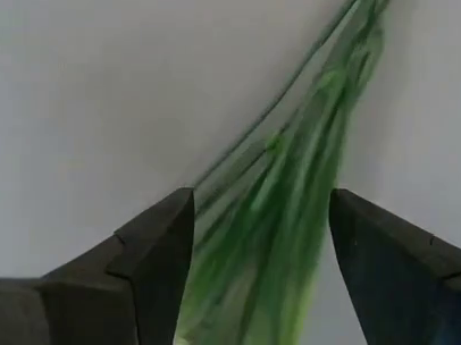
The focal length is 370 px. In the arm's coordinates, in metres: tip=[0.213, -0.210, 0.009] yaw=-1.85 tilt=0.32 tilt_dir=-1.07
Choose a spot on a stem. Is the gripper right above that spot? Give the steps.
Stem: at (287, 186)
Where the gripper would land: (247, 190)
Offset right in the image ~ 0.015 m
Offset up in the image ~ 0.000 m
Image right, in the arm's axes = (cos(yaw), sin(yaw)) = (cos(-1.85), sin(-1.85)) = (-0.276, -0.961)
Image up, in the arm's axes = (-sin(yaw), cos(yaw)) = (0.961, -0.276)
Move = offset right * image right + offset up * image up = 0.015 * (-0.276, -0.961) + 0.000 * (0.961, -0.276) = (-0.004, -0.014) m
Target = tip + move = (0.213, -0.210) + (-0.004, -0.014) = (0.209, -0.224) m
Length of the move = sqrt((-0.004)**2 + (-0.014)**2) = 0.015 m
Lined up (within 0.02 m)? 0.015 < 0.02, so yes
